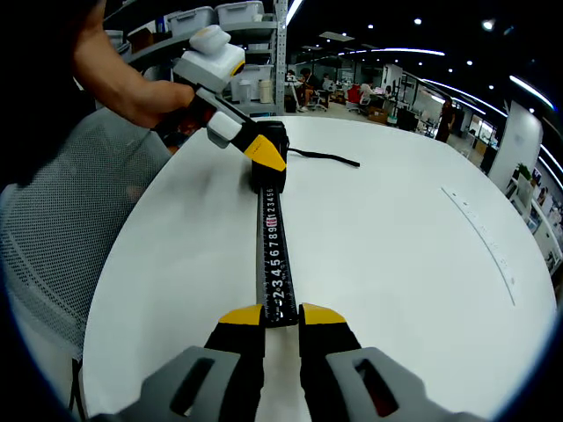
| point column 341, row 77 distance from lens | 165 inches |
| distance from camera to point column 280, row 86 | 33 inches |
| depth to point column 298, row 347 | 4 inches |
| d(point column 307, row 169, point column 354, row 110) | 202 inches |
| point column 354, row 110 depth estimate | 165 inches |
